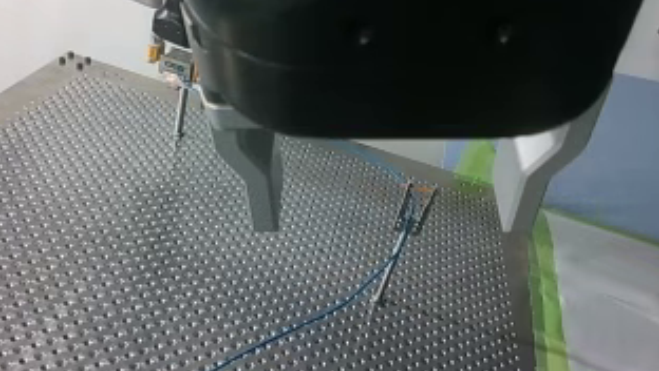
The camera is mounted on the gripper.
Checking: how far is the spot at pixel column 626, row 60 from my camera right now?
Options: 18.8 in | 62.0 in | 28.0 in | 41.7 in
62.0 in
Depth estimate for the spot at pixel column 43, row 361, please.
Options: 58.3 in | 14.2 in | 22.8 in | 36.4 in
22.8 in
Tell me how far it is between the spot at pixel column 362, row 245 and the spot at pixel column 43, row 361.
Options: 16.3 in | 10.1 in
16.3 in
